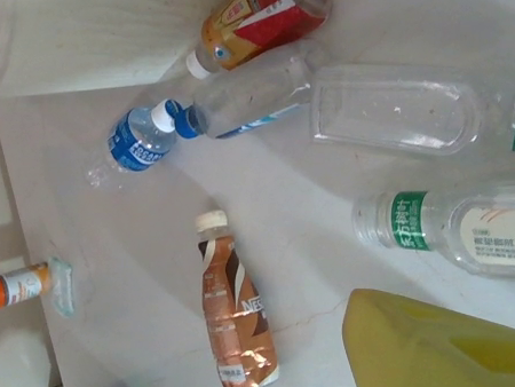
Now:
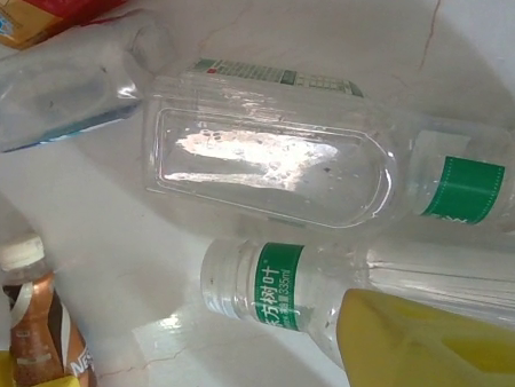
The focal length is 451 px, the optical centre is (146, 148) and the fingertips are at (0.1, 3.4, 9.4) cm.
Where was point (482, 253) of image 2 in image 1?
out of view
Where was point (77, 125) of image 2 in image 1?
[267, 111]
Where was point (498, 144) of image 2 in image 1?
out of view
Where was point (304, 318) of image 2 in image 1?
[431, 236]
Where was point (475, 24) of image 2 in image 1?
out of view
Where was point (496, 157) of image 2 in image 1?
out of view
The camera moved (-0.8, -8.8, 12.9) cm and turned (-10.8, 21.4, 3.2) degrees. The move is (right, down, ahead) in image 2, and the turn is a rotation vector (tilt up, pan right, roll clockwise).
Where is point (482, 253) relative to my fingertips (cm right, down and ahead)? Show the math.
In image 1: out of view, so can't triangulate
Depth ≈ 17.3 cm
Right of the camera ≈ 13.1 cm
Down from the camera ≈ 4.1 cm
From the fingertips = (right, down, depth) - fingertips = (13.1, 4.1, 17.3) - (0.1, 3.4, 9.4) = (13.0, 0.7, 7.9) cm
Would the fingertips close on that exact spot? no
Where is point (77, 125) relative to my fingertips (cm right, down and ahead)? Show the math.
In image 1: (267, 111)
Lens distortion: small
With the camera's turn undone = (267, 111) rotated by (10.8, -21.4, -3.2) degrees = (92, 22)
Disparity in y = 22 - 125 = -103 px
Pixels from centre = 22 - 148 = -126 px
Depth = (focal length * move down - pixels from centre * move ahead) / disparity = (451 * (-8.8) - (-126) * 12.9) / (-103) = (-3968.8 - (-1625.4)) / (-103) = -2343.4 / (-103) = 22.8 cm
Right of the camera = (x - centre x) * depth / focal length = (77 - 146) * 22.8 / 451 = -3.5 cm
Down from the camera = (y - centre y) * depth / focal length = (125 - 148) * 22.8 / 451 = -1.2 cm
From the fingertips = (right, down, depth) - fingertips = (-3.5, -1.2, 22.8) - (0.1, 3.4, 9.4) = (-3.6, -4.6, 13.4) cm
Would the fingertips close on that exact spot? no
